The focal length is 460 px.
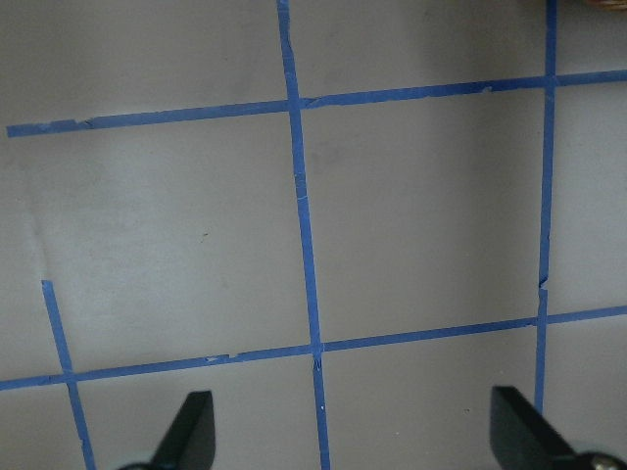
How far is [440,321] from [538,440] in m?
0.36

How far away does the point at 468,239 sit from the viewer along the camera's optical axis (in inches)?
17.61

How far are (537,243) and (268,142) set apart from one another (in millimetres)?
282

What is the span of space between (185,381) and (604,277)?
0.44 m

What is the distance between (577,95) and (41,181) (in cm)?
49.4

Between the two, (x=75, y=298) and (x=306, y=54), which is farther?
(x=75, y=298)

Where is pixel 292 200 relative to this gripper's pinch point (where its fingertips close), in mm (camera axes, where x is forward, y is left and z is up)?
(264, 33, 90)

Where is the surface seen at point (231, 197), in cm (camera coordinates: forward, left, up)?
(41.9, 7.7, 3.5)

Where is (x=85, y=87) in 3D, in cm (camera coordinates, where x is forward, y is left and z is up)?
(38.8, 19.6, 12.6)

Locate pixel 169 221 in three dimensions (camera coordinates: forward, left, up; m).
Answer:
(0.420, 0.134, 0.012)

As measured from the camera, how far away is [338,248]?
1.440ft

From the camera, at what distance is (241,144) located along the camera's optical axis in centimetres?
40.8

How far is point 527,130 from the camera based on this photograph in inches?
16.77

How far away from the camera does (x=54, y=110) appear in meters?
0.39

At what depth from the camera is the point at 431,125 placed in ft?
1.37

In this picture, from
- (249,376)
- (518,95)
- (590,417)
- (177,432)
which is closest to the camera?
(177,432)

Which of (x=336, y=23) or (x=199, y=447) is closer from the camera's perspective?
(x=199, y=447)

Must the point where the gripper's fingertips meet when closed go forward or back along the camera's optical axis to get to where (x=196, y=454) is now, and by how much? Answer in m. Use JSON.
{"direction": "back", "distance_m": 0.035}

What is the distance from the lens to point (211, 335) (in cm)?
45.0

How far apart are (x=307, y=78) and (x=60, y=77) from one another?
0.21 m

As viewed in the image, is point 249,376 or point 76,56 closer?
point 76,56

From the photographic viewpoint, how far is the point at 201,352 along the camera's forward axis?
0.45 m

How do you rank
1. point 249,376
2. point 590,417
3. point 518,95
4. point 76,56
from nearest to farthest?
point 76,56, point 518,95, point 249,376, point 590,417

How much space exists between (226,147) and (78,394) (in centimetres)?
28.9

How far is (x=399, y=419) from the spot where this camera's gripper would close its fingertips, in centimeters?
36.7

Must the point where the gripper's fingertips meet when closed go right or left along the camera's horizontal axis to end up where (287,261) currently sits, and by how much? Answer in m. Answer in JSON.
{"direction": "left", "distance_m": 0.039}

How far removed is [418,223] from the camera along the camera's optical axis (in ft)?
1.44
